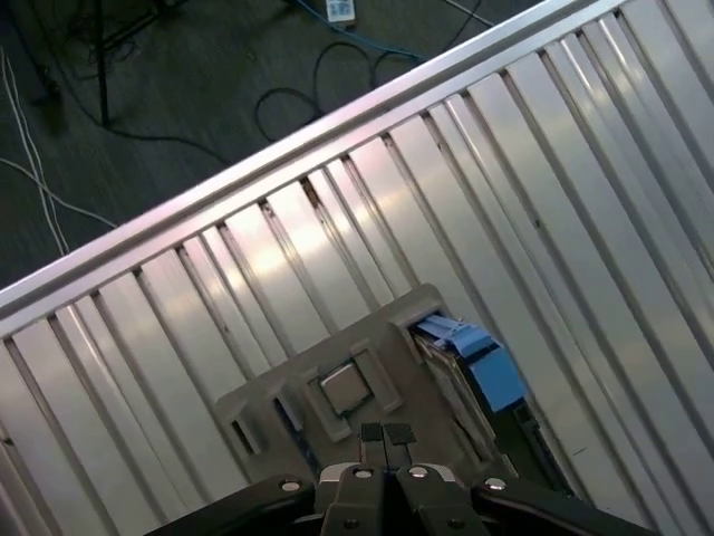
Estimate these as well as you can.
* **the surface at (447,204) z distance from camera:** 38 cm.
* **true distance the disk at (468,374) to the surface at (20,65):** 150 cm.
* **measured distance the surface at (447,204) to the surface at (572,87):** 16 cm.
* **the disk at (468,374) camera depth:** 22 cm.
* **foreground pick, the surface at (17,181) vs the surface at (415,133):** The surface at (415,133).
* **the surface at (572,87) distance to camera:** 39 cm.
